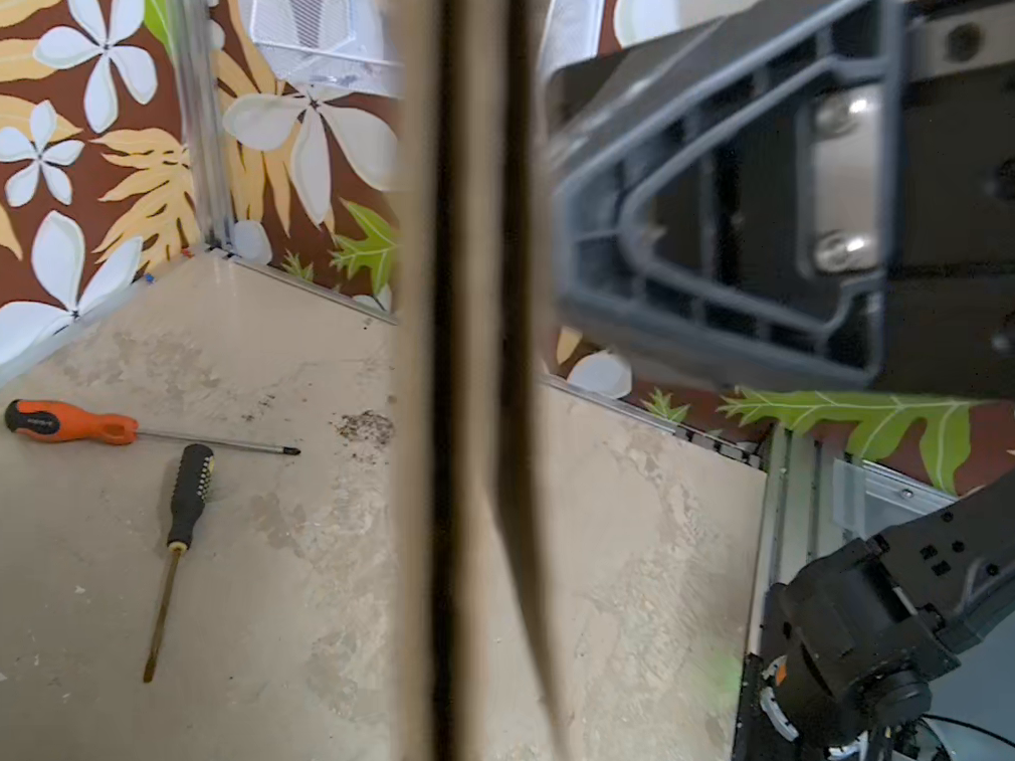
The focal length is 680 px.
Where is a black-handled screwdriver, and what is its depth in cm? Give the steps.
Pixel: (195, 461)
Edges: (151, 680), (200, 443)
Span in the image = √((200 - 151)² + (680 - 443)²) = 242 px
Actual span ≈ 18.5 cm
Depth = focal length × actual span / span in the image = 680 × 18.5 / 242 = 52.0 cm
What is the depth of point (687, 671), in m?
0.516
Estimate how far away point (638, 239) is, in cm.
9.0
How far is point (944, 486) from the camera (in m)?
0.674
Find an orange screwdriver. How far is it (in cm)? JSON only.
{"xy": [41, 420], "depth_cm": 59.3}
